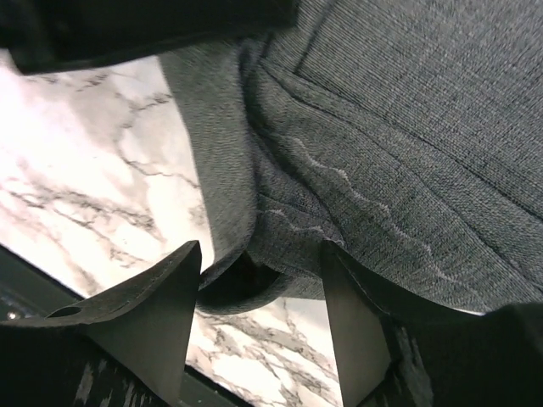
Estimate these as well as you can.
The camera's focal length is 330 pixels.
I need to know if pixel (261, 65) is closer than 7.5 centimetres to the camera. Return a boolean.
False

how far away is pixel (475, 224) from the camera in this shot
12.4 centimetres

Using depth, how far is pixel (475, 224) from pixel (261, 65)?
10.3 centimetres

